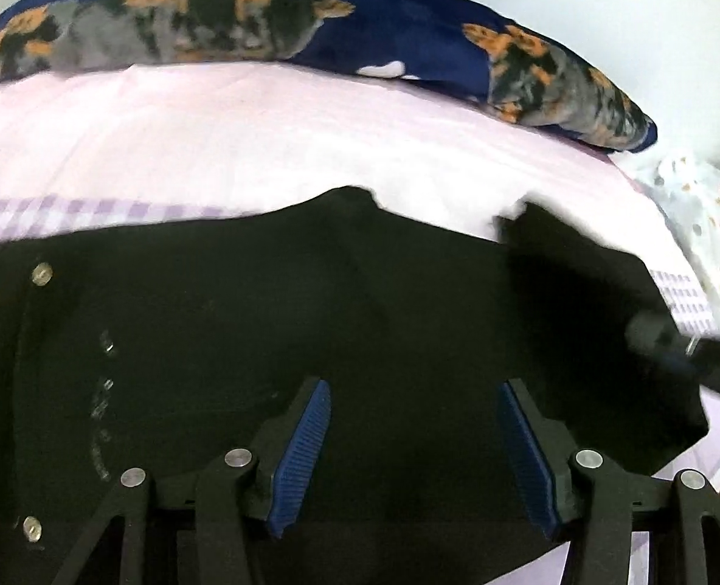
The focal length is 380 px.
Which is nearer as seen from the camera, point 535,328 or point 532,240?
point 535,328

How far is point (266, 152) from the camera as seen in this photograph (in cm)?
26.5

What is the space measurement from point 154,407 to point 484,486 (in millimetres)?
163

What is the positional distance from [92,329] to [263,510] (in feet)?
0.453

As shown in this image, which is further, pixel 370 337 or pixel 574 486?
pixel 370 337

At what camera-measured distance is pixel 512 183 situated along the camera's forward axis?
13.89 inches

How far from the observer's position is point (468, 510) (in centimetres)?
15.8

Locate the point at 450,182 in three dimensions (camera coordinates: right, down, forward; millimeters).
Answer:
(79, -98, 314)

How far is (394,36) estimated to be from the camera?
326 millimetres

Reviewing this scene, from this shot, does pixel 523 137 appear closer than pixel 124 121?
No

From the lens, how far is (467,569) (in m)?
0.139

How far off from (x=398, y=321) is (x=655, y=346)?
0.147m

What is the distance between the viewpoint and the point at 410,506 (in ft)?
0.502

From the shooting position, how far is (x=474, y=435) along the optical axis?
0.182 meters

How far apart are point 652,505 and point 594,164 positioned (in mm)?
610

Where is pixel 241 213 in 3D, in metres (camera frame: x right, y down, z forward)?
(-0.076, -0.050, 0.228)

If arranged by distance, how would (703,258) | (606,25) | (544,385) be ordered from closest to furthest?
(544,385), (606,25), (703,258)

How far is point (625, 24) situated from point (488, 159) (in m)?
0.455

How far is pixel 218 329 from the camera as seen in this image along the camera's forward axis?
6.76 inches

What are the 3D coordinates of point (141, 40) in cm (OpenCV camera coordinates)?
(-22.7, -24.1, 25.9)

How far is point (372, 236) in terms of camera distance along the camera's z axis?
228 mm

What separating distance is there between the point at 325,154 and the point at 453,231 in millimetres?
118

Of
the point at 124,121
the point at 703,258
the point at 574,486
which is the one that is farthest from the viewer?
the point at 703,258
